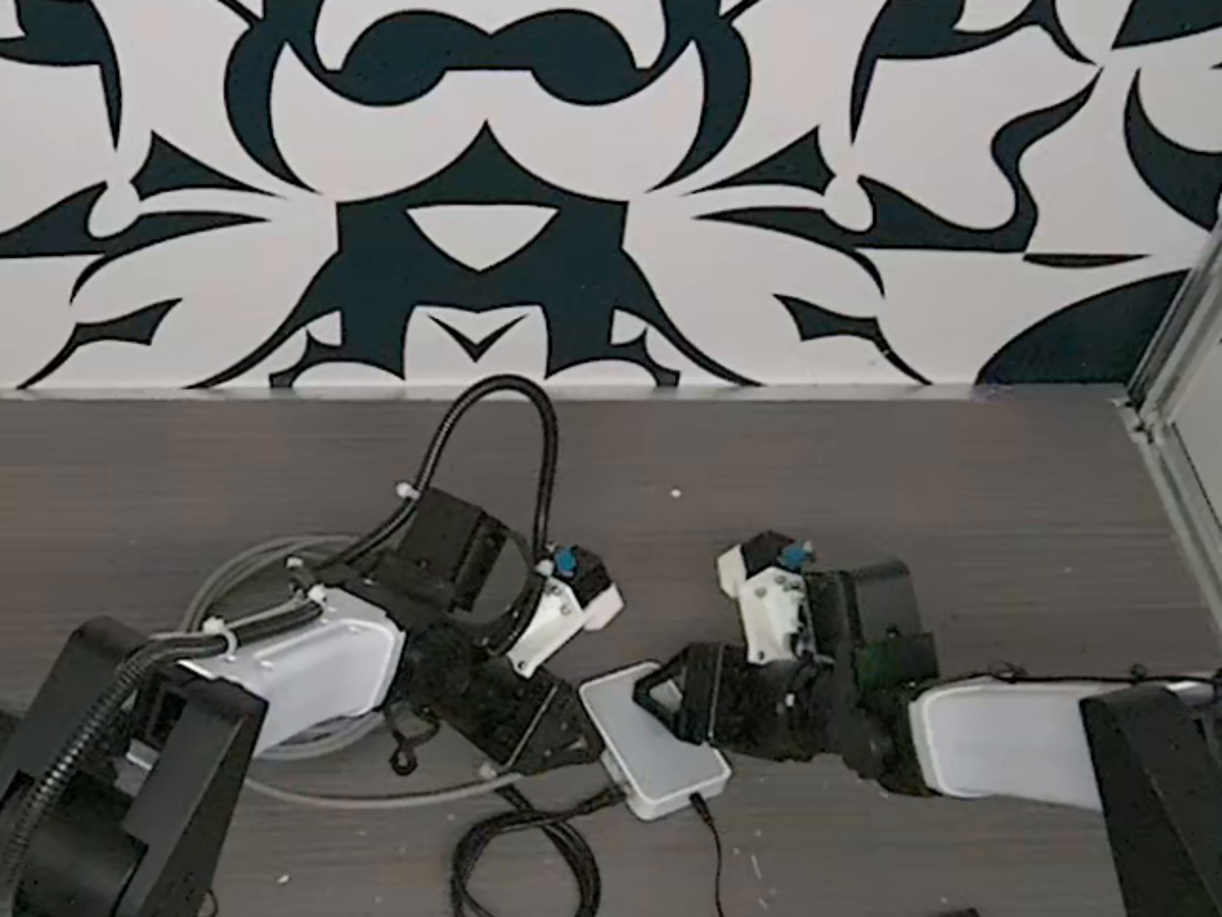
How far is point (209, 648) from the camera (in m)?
0.644
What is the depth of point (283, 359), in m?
1.271
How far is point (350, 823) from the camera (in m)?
0.977
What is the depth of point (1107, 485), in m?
1.226
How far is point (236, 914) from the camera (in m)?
0.945
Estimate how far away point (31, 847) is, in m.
0.597
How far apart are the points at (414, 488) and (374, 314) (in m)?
0.384
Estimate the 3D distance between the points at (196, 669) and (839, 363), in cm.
82.2
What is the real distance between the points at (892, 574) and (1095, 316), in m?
0.540
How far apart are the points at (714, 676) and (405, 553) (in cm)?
21.8
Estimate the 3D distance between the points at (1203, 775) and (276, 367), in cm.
87.0
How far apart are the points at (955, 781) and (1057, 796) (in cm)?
8.9
